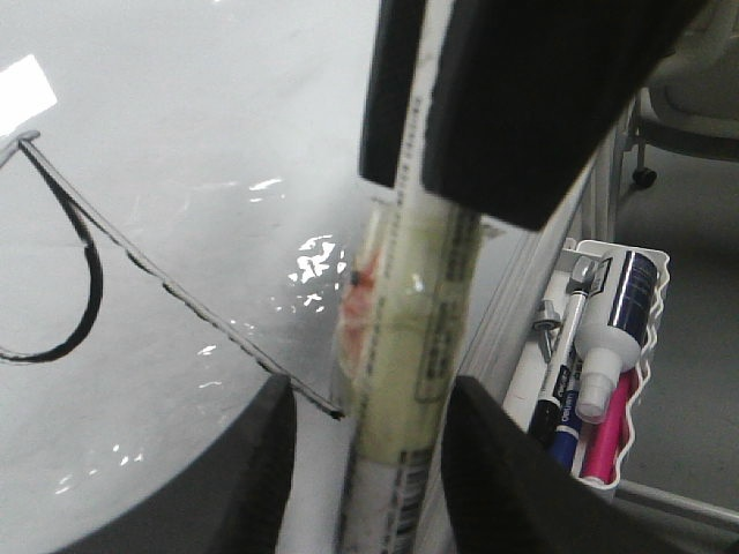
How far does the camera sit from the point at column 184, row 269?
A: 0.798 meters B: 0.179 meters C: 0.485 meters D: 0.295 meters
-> B
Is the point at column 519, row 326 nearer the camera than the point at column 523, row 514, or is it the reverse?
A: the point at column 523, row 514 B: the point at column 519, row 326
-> A
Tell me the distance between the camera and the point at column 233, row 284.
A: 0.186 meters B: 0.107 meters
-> A
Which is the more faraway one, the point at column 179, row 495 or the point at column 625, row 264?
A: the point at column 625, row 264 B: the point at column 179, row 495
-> A
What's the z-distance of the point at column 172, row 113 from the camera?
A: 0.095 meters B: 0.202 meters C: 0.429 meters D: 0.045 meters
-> B
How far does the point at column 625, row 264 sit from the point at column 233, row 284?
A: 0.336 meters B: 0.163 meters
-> A
